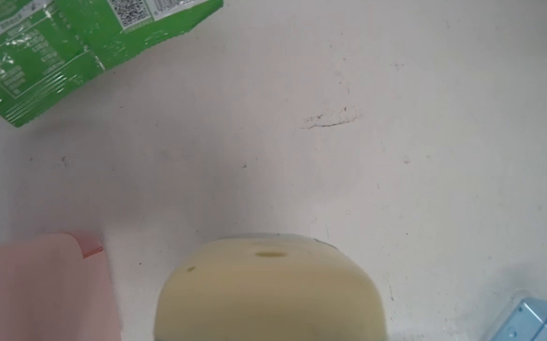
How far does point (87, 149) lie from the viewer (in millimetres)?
184

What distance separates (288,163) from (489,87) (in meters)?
0.150

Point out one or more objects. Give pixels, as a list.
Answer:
- mint-green pencil sharpener [267,314]

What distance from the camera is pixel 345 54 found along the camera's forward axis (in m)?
0.217

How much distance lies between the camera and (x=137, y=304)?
0.182 metres

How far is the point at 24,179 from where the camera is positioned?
0.177m

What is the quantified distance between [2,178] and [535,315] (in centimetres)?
35.1

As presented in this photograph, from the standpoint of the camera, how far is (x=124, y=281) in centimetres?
18.2

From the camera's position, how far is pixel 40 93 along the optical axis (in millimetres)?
159

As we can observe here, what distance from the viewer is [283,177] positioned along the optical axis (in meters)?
0.203

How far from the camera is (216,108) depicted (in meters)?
0.199

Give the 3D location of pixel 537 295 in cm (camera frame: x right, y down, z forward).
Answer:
(17.8, 8.0, 22.6)

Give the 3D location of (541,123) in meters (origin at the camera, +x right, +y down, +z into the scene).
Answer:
(0.186, -0.031, 0.237)

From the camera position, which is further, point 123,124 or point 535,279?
point 535,279

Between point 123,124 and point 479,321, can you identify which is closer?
point 123,124

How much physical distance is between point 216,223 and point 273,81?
0.094 metres

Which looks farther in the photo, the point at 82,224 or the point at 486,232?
the point at 486,232
